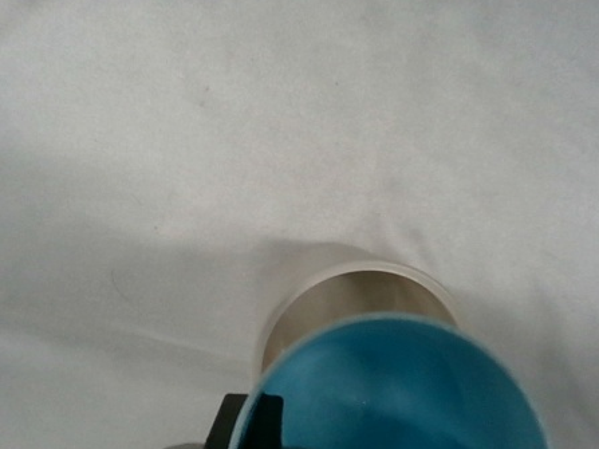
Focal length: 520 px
The camera depth at the blue cup located at (408, 432) is 19.5 centimeters.
The camera depth at the spot at pixel (181, 67) is 27.5 centimeters.
The camera depth at the spot at pixel (521, 4) is 28.9 centimeters.
The camera depth at the spot at pixel (283, 252) is 28.9 centimeters.
